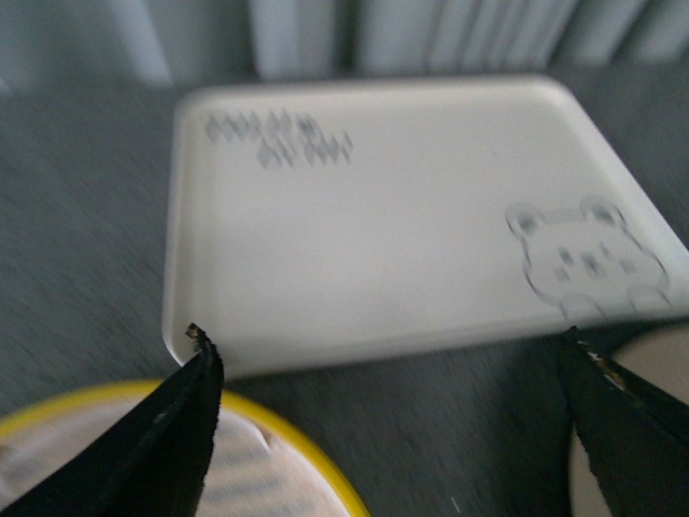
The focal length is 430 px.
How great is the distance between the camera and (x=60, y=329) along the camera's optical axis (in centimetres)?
25.8

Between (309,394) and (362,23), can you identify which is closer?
(309,394)

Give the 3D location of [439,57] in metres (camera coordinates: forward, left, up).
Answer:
(0.434, -0.097, 0.210)

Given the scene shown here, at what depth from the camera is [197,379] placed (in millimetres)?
84

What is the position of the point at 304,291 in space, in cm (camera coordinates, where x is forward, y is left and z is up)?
(28.9, 2.7, -1.8)

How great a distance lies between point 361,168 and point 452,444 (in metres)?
0.23

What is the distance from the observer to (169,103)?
40.4 centimetres

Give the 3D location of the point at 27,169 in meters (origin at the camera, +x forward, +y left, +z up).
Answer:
(0.339, 0.252, 0.076)

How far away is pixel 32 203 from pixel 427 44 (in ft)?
1.21

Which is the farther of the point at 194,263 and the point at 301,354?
the point at 194,263

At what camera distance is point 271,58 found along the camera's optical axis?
1.367 ft

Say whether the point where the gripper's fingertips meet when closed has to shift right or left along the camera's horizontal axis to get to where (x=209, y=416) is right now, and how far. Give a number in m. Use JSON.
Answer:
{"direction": "left", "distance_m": 0.038}

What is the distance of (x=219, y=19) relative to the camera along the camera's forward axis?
1.300 feet

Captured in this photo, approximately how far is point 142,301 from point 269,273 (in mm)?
82

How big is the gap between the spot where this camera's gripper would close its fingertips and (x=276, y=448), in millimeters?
103

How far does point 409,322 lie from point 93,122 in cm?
32.9

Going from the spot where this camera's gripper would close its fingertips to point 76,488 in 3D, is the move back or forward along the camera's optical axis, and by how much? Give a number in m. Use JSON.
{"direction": "back", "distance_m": 0.043}

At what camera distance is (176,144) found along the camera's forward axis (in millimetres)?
370

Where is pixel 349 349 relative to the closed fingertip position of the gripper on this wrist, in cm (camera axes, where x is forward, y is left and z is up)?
(16.6, 0.6, -3.1)

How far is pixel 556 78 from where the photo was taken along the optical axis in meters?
0.48

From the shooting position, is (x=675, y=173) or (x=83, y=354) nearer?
(x=83, y=354)

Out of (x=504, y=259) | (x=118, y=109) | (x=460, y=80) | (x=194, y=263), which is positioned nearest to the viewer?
(x=194, y=263)

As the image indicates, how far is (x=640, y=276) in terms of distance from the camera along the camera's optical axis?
0.32m

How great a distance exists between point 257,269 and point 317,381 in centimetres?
8.9

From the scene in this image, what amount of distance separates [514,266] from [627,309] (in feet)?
0.27

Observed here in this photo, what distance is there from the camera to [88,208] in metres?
0.32

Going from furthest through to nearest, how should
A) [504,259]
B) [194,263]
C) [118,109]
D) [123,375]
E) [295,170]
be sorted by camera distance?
[118,109], [295,170], [504,259], [194,263], [123,375]
